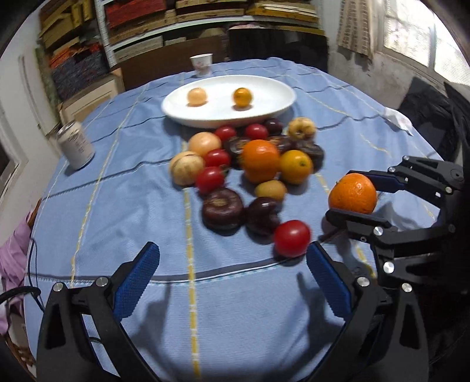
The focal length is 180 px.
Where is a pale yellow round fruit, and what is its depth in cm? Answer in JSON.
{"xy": [186, 164], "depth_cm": 19.0}
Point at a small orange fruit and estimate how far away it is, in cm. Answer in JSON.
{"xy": [354, 194], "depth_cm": 11.6}
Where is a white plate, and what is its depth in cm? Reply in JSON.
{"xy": [273, 97], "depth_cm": 33.6}
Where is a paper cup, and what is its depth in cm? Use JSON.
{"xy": [201, 61], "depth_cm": 48.7}
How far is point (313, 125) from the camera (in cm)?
21.7
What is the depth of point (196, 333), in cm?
10.3
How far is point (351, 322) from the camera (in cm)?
4.0
